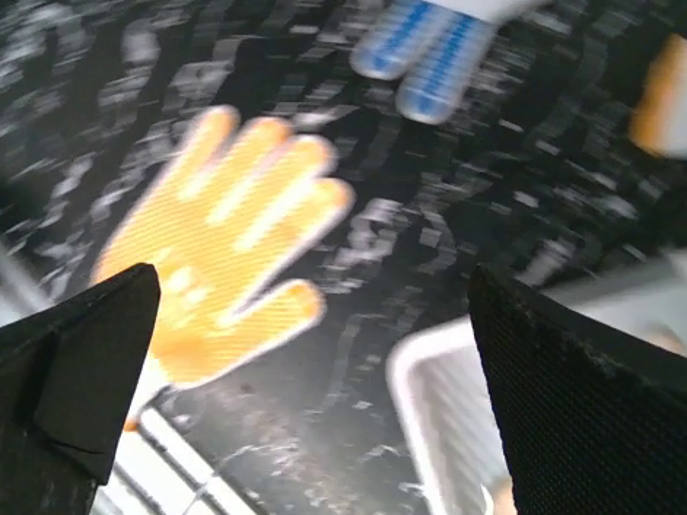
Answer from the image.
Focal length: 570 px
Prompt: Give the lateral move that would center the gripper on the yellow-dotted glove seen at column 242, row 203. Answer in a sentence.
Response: Measured left/right from the fingertips, the yellow-dotted glove sits 52 millimetres left.

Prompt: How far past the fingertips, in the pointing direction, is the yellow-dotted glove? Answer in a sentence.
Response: For the fingertips to be even with the yellow-dotted glove, the arm must advance 168 millimetres.

